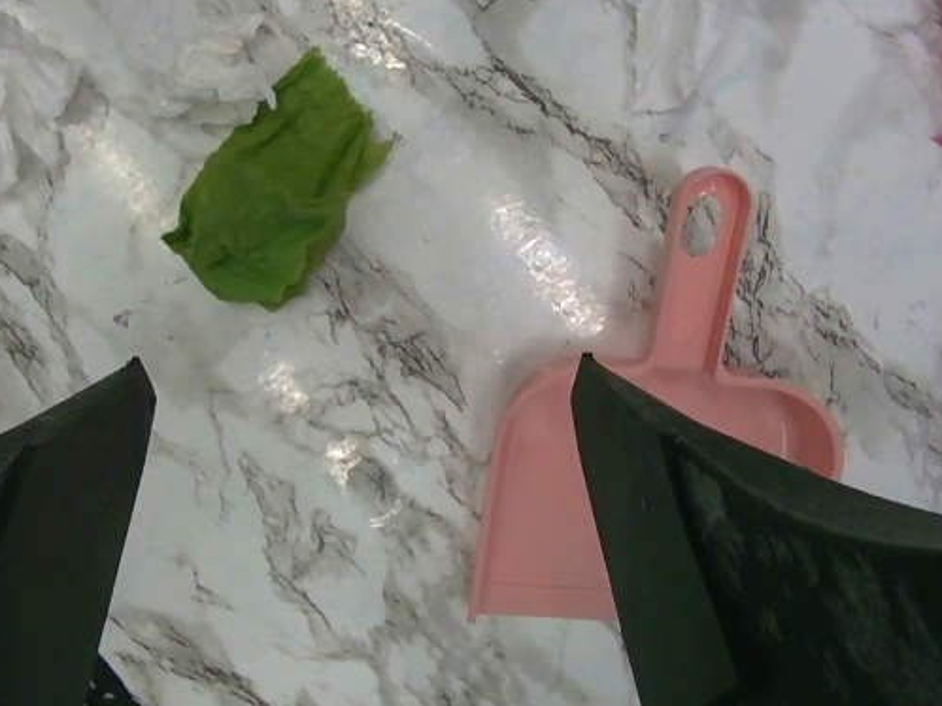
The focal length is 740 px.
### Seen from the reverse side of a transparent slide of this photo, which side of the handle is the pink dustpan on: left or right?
right

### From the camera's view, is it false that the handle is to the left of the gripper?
yes

